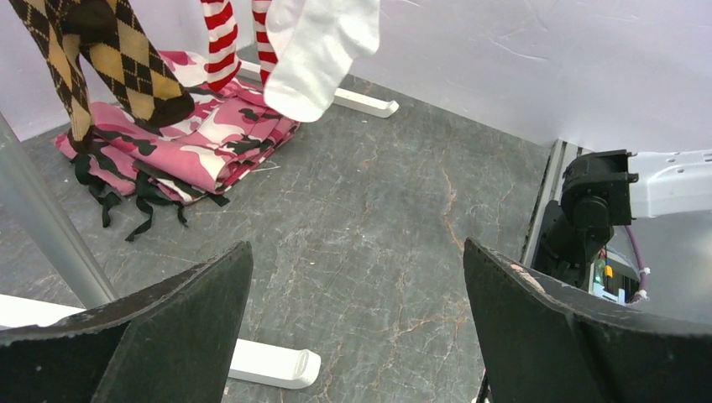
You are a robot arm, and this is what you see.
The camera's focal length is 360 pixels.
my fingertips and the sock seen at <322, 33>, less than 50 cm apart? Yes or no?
yes
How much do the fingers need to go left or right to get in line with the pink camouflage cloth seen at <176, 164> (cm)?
left by 23.8 cm
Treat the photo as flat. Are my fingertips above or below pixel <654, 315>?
above
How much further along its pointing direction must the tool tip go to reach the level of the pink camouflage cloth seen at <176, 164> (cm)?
26.0 cm
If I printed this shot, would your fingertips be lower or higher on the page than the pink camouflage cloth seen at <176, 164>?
lower
